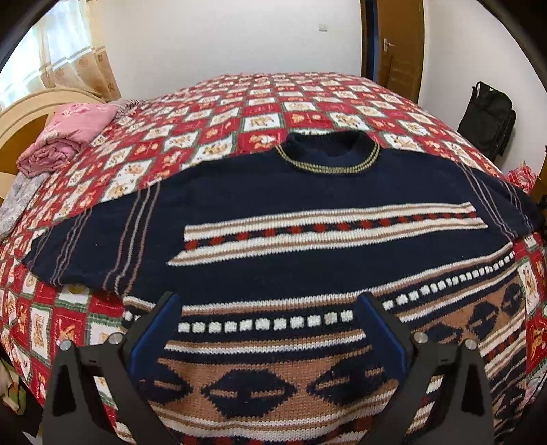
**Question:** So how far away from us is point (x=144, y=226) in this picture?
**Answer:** about 22.8 centimetres

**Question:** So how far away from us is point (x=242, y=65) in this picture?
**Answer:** about 148.8 centimetres

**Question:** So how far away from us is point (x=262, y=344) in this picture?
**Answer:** about 13.3 centimetres

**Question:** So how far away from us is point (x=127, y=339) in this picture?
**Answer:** about 6.4 centimetres

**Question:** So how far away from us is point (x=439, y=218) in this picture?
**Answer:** about 18.7 centimetres

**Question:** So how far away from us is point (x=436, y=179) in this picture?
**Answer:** about 22.6 centimetres

